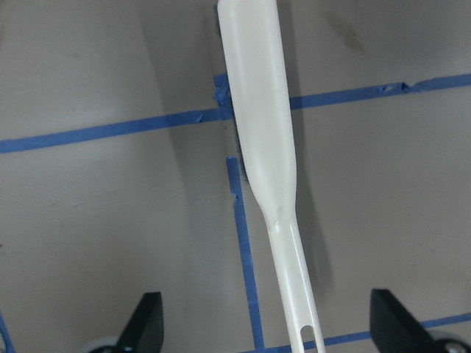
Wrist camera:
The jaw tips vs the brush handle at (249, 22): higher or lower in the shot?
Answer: In the shot, the jaw tips appear lower than the brush handle at (249, 22).
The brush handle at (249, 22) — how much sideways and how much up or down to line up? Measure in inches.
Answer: The sideways and vertical offset from the gripper's axis to the brush handle is 0.2 inches to the left and 5.8 inches up.
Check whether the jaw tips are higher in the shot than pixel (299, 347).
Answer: Yes.
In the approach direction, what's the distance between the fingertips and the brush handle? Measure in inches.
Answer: The approach-axis offset between the TCP and the brush handle is 2.9 inches.
